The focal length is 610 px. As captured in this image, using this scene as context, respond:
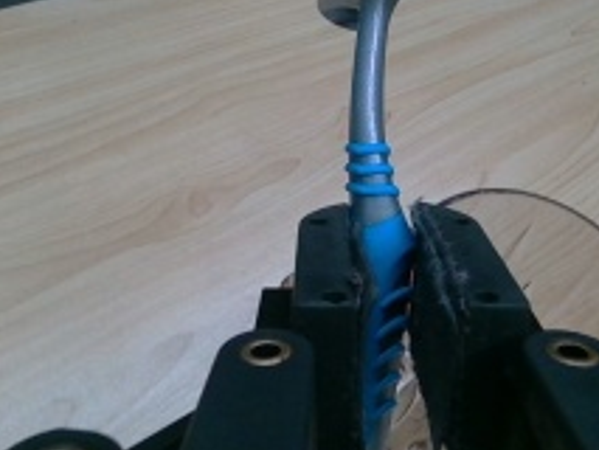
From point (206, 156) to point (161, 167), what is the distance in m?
0.023

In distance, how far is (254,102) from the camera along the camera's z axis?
1.118 feet

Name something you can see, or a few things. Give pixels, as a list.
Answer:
- toothbrush (372, 97)

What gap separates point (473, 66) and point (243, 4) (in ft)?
0.499

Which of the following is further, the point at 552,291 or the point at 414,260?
the point at 552,291

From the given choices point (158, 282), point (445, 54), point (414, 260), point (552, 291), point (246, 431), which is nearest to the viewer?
point (246, 431)

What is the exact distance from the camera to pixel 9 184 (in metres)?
0.289

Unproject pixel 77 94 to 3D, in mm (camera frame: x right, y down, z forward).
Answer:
(-117, -69, 327)

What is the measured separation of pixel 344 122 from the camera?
0.340 metres

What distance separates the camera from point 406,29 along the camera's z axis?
39.7 centimetres

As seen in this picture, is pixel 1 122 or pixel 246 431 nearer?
pixel 246 431

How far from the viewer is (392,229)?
0.098 m

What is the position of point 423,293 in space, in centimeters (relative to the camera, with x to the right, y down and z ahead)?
(1.9, 1.1, 9.3)

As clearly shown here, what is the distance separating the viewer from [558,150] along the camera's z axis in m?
0.348

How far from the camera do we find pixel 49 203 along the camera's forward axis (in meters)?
0.285

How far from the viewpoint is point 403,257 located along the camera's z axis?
100 mm

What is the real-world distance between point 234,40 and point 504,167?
0.576 ft

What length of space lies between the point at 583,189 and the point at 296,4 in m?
0.213
